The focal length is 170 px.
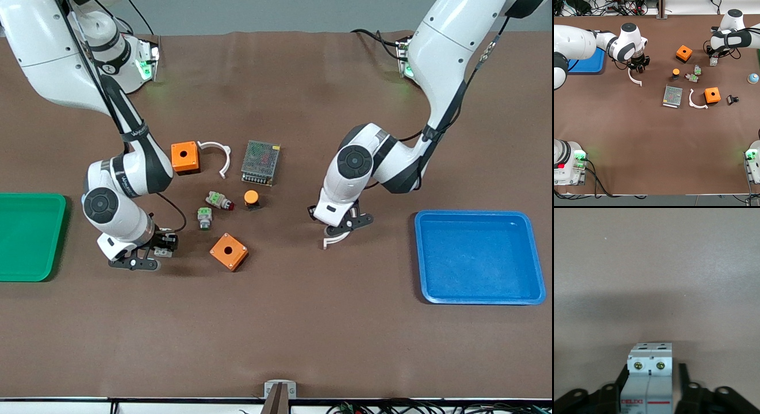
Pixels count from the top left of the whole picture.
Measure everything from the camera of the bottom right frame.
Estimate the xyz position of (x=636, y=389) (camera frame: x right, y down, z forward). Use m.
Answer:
(-0.014, 0.056, 0.119)

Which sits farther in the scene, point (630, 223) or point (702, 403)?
point (630, 223)

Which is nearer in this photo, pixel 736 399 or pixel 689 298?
pixel 736 399

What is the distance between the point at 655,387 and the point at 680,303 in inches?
3.24

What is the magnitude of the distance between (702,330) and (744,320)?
0.144ft

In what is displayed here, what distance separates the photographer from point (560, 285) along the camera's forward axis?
17.6 cm

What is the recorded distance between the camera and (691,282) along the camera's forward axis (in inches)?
6.41

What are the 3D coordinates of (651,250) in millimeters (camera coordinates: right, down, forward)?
(-5, -59, 163)

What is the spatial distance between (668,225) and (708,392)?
14.9 centimetres

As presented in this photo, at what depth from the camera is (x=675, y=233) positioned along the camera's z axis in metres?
0.16

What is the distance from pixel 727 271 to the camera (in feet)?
0.52

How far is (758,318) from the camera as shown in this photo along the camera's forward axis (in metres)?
0.16

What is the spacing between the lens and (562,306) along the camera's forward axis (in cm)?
17.9

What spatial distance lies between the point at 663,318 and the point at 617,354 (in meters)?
0.06

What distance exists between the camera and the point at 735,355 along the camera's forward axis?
0.550ft

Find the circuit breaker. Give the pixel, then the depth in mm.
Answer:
(649,379), 129 mm

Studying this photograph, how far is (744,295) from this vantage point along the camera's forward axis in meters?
0.16
